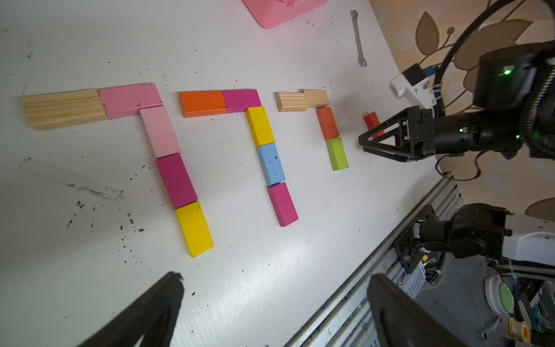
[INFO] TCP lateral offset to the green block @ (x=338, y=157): 0.122 m to the right.
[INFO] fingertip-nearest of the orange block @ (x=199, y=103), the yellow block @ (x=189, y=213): The yellow block.
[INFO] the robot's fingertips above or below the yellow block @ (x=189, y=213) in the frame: Below.
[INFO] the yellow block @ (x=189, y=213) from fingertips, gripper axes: 0.106 m to the left, 0.061 m down, 0.128 m forward.
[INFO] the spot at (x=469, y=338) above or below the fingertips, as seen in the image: Below.
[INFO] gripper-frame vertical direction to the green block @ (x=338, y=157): Down.
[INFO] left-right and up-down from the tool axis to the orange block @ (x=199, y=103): 0.108 m to the left, 0.047 m up.
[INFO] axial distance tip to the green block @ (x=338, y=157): 0.288 m.
